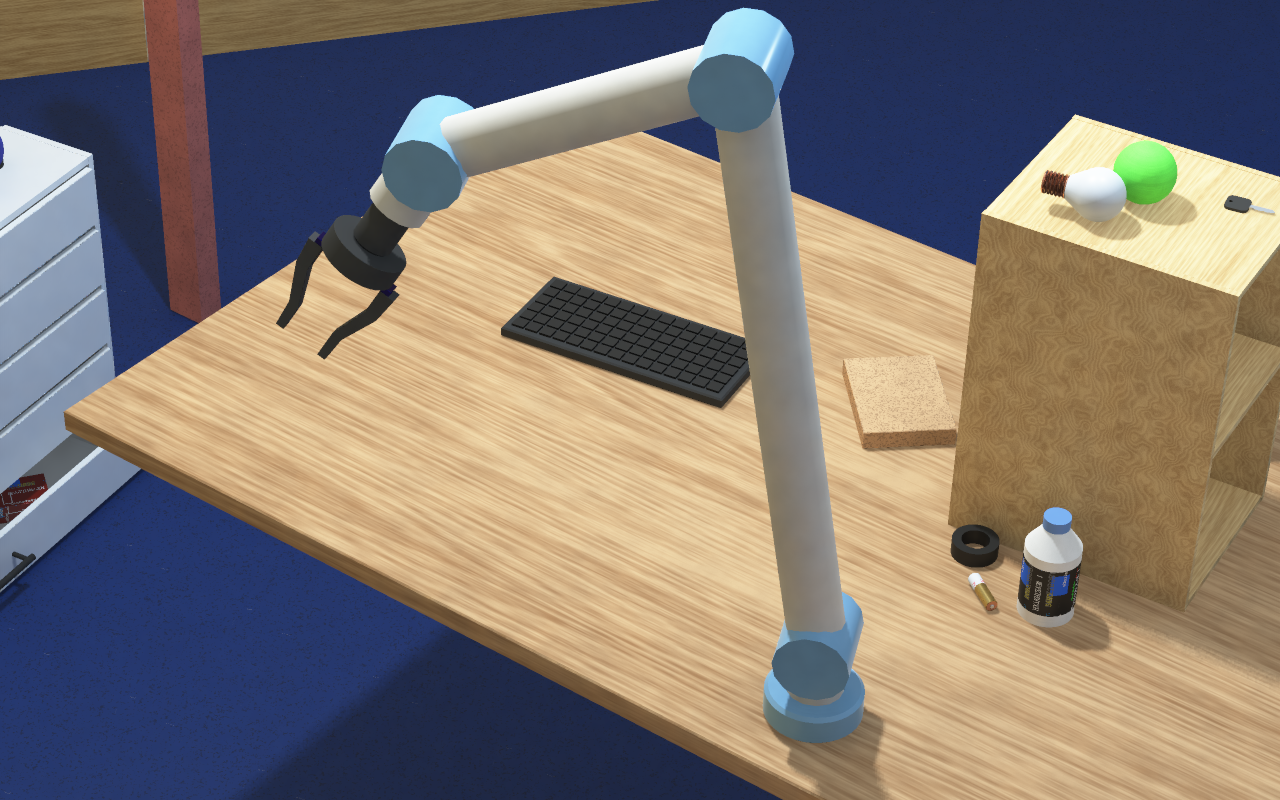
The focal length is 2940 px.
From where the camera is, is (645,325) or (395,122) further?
(395,122)

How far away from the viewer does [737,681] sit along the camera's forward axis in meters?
3.093

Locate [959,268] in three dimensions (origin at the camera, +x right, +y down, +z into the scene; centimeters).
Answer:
(40.5, -16.7, 373.4)

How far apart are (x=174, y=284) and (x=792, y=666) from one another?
2.397 metres

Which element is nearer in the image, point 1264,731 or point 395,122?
point 1264,731

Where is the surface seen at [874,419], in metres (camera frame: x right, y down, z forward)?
(0.273, 0.023, 3.432)

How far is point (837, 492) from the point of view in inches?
132.14

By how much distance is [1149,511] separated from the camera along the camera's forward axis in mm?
3153

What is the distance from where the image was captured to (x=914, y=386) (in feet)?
11.438

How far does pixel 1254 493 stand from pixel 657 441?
687mm

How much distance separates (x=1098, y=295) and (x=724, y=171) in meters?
0.549

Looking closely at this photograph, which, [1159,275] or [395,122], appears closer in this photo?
[1159,275]

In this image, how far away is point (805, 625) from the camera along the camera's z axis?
295.3 cm

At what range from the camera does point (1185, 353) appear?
119.02 inches

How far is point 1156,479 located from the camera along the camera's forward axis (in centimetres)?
312.6

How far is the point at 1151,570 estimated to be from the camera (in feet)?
10.477

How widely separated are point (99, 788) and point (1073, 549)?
1.678 metres
